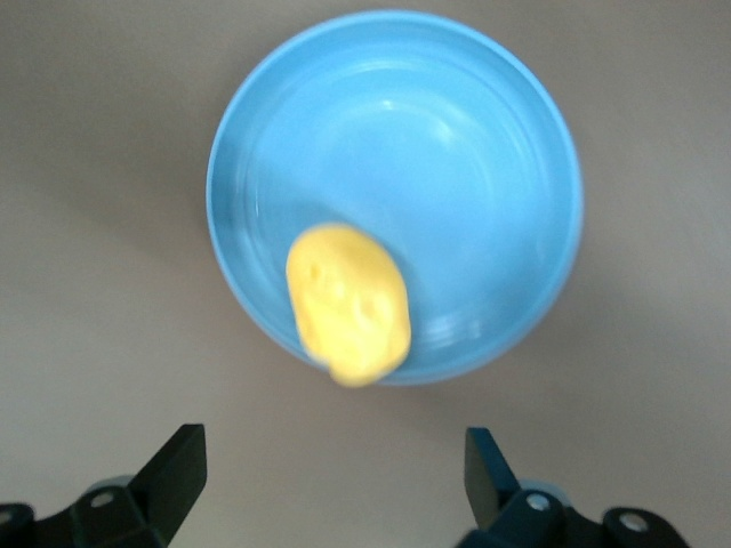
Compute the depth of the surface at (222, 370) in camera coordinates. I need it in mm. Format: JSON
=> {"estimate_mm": 312}
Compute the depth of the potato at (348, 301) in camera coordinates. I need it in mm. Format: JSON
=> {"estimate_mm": 228}
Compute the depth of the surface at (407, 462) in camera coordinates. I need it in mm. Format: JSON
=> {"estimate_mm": 321}
